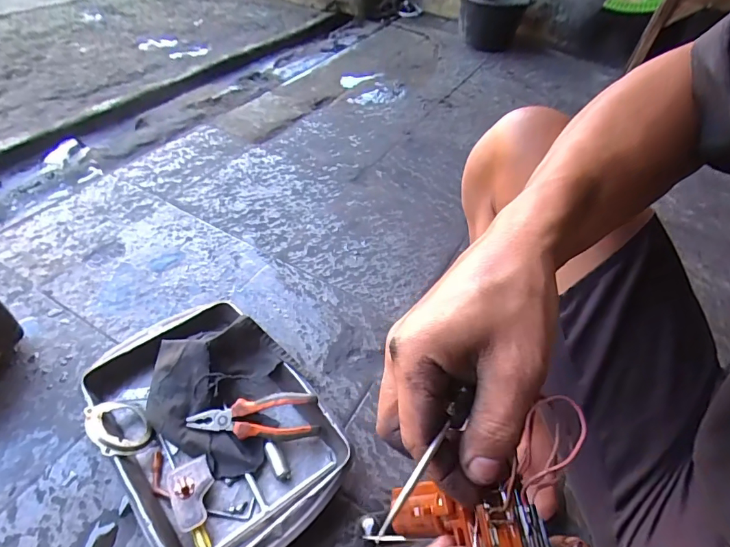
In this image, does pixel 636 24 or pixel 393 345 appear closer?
pixel 393 345

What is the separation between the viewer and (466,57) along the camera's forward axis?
5.091 feet

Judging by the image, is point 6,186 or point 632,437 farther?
point 6,186

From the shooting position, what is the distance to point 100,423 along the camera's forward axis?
53.7 centimetres

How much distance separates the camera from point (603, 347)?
0.384m

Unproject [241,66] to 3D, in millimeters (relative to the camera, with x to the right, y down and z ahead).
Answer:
(-447, -749, 1543)

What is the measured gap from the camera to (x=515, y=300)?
20.5 centimetres

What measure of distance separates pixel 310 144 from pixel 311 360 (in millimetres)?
624

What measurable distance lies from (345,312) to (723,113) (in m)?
0.573

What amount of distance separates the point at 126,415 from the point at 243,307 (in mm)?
237

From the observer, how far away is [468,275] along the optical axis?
0.217 m

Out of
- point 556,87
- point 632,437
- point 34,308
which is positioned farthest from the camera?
point 556,87

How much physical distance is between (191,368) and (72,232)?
0.466m

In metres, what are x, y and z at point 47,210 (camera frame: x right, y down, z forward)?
(-0.664, -0.132, 0.883)

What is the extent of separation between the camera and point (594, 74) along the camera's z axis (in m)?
1.489

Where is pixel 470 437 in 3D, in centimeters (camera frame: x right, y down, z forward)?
(5.0, 7.8, 20.5)

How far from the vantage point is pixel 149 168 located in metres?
0.990

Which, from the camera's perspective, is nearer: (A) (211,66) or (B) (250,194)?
(B) (250,194)

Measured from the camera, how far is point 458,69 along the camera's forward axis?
4.816ft

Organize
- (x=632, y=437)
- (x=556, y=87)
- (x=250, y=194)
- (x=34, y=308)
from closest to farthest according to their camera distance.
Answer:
(x=632, y=437) → (x=34, y=308) → (x=250, y=194) → (x=556, y=87)

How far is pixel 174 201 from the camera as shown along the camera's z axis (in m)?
0.916

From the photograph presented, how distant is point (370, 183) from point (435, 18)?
4.163ft

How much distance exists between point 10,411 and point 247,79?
118.1 centimetres
